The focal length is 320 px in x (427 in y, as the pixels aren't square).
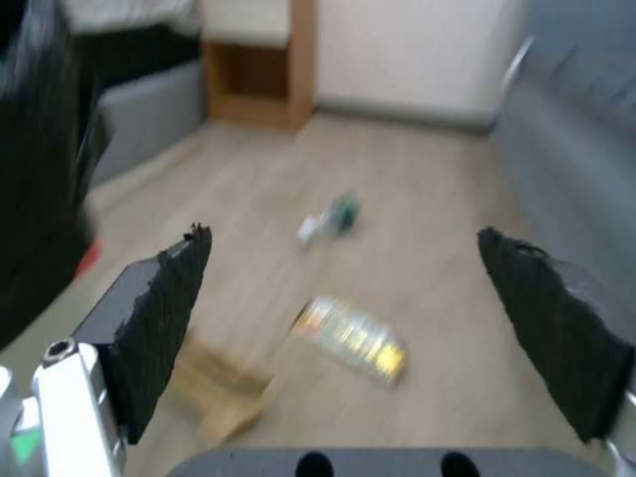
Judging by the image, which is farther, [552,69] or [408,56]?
[408,56]

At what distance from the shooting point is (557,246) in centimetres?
64.3

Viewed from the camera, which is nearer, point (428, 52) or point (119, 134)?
point (119, 134)

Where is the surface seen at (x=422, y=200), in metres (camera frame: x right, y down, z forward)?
(0.307, -0.087, 0.961)

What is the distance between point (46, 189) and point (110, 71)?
974 millimetres

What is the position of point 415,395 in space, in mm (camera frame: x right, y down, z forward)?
(149, 180, 497)

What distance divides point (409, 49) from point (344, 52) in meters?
0.290

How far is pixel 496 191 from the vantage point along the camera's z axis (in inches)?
40.11

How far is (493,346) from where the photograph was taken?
0.567 metres

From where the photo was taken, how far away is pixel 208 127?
1388 millimetres

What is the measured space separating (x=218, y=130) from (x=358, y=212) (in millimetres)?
766

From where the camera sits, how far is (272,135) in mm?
1345

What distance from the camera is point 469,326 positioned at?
1.973 ft

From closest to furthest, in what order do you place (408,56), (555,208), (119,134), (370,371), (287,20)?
(370,371)
(555,208)
(119,134)
(287,20)
(408,56)

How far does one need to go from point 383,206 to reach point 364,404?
52.6 centimetres

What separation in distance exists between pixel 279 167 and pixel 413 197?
451 mm

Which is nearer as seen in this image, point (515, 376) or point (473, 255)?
point (515, 376)

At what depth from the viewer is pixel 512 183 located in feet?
3.318

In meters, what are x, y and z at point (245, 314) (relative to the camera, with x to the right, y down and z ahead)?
(-0.138, 0.106, 0.608)

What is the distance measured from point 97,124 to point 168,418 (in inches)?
13.10

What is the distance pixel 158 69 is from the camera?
1.169 meters

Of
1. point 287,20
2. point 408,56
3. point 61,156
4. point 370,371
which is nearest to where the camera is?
point 61,156

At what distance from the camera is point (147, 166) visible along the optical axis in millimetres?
1077
